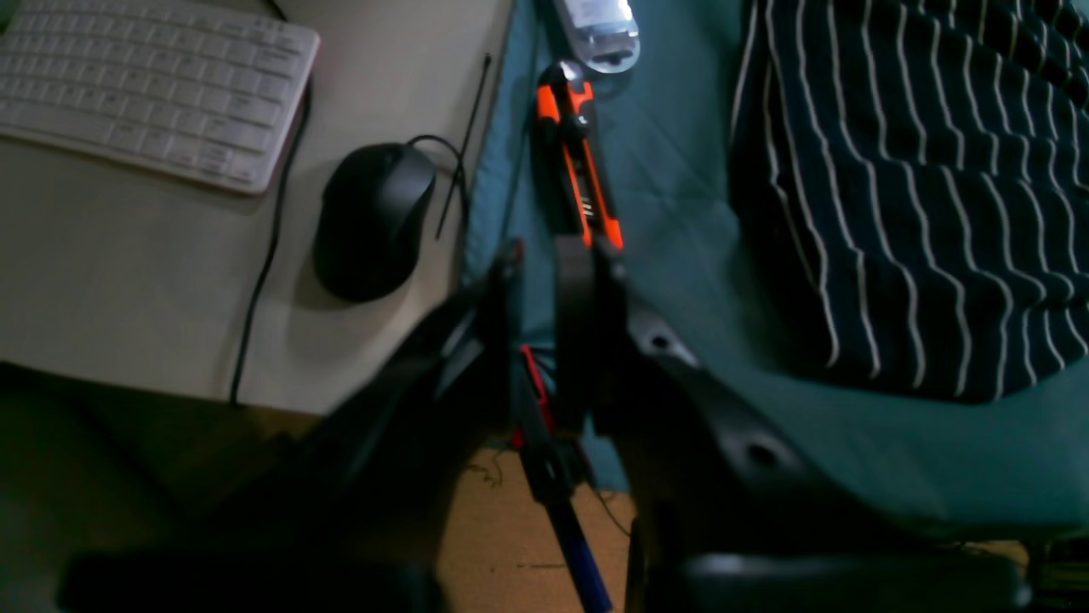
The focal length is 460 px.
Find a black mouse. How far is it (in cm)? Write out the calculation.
Pixel: (376, 219)
Endpoints: (352, 301), (390, 143)
Span in pixels = √((390 − 352)² + (301 − 143)²) = 163 px
Real span ≈ 10.3 cm
Distance = focal length × real span / span in pixels = 460 × 10.3 / 163 = 29.1 cm
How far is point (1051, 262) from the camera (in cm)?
30.7
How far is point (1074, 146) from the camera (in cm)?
33.8
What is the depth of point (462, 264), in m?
0.290
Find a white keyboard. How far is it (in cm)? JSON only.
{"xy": [155, 86], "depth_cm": 30.9}
